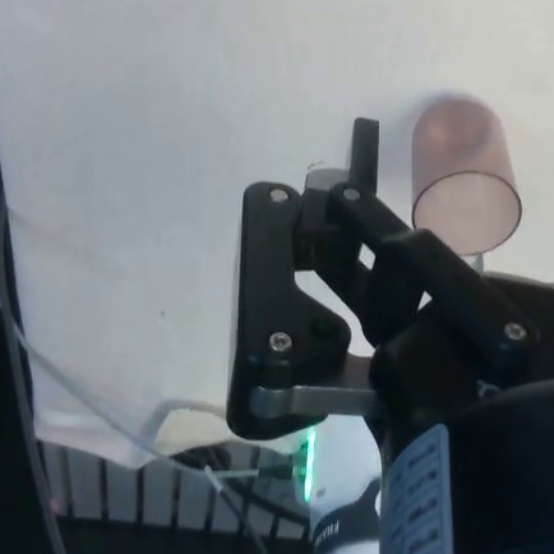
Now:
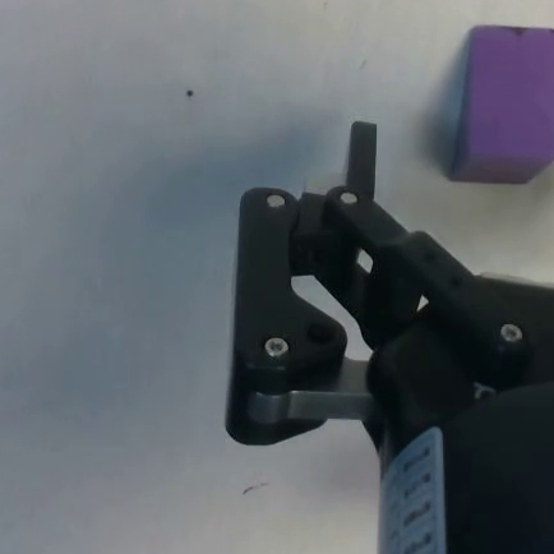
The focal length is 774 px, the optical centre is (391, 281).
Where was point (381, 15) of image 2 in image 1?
out of view
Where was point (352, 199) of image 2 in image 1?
moved
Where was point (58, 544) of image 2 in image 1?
[178, 213]
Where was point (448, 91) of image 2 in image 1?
out of view
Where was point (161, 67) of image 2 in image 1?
out of view
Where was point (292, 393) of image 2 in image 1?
moved
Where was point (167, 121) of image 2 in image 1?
out of view
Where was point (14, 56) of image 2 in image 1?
out of view
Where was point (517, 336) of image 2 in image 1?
moved
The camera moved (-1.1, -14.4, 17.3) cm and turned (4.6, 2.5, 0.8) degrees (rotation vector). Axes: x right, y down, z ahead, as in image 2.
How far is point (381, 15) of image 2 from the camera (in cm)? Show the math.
In image 1: out of view, so can't triangulate
Depth ~ 24.6 cm
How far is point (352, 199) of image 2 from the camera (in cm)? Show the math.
In image 1: it moved, so can't triangulate
Depth ~ 17.7 cm
